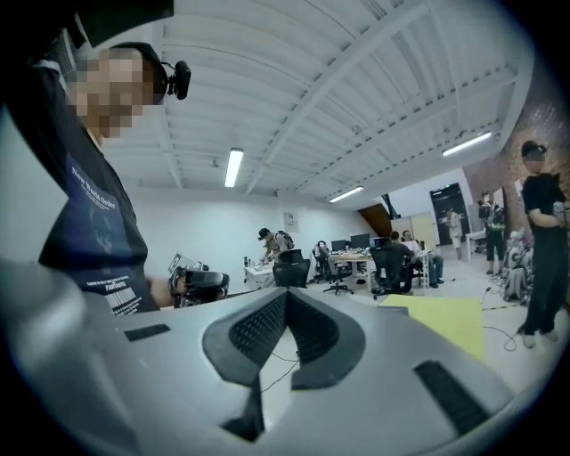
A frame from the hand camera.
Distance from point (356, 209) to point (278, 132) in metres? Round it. 5.1 m or so.
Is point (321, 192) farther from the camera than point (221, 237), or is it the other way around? point (321, 192)
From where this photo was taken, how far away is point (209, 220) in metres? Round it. Somewhere near 3.1 m.
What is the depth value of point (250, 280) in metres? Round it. It's roughly 3.0 m from the lens.
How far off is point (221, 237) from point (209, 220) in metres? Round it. My estimate is 0.5 m.
